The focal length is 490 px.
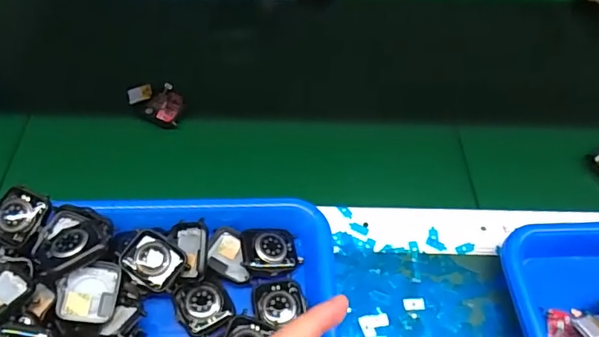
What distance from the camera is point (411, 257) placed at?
0.40 m

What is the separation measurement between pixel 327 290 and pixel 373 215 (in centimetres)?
9.1

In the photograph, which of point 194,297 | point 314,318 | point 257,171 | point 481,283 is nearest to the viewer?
point 314,318

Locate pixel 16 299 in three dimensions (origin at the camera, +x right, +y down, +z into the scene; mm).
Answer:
(-181, 84, 312)

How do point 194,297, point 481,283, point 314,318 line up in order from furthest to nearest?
point 481,283, point 194,297, point 314,318

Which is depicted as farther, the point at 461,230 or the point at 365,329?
the point at 461,230

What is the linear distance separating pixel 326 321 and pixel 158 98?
30.3 centimetres

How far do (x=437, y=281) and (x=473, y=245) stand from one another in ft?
0.15

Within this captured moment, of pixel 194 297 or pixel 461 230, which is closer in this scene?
pixel 194 297

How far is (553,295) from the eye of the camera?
14.79 inches

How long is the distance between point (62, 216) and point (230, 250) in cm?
12.6

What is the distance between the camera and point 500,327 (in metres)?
0.37

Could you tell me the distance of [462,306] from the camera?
0.38 m

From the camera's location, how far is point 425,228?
41.3cm

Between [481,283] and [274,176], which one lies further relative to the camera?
[274,176]

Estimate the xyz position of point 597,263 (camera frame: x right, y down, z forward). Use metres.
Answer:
(0.236, 0.076, 0.398)

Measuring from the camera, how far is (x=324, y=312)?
0.25 meters

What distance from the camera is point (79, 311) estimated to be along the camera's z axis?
0.33 metres

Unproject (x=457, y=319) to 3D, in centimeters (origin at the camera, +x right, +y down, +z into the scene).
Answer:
(11.9, 11.3, 37.4)

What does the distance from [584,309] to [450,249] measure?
0.332ft

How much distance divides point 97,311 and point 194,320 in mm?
65

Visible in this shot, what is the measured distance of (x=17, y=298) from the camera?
313 millimetres

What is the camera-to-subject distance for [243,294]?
14.34 inches
